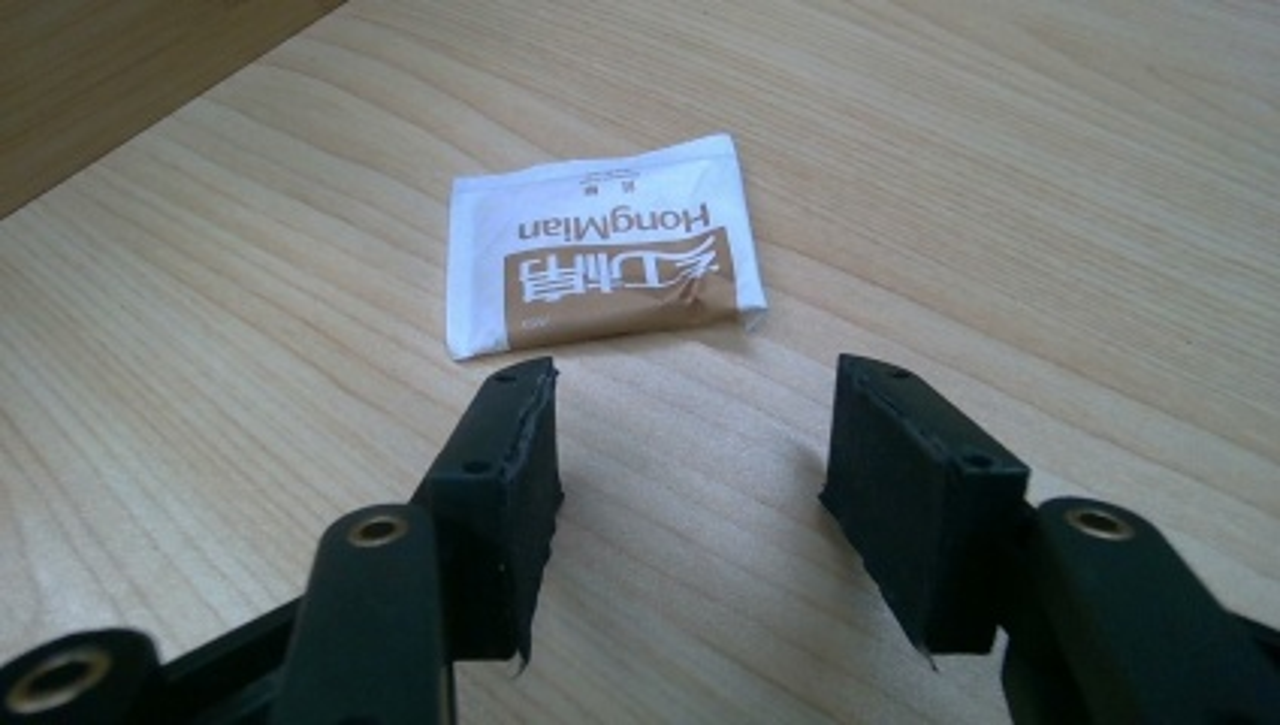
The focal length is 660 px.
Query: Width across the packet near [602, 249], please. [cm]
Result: 6 cm
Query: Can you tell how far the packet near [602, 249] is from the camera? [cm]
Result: 13 cm
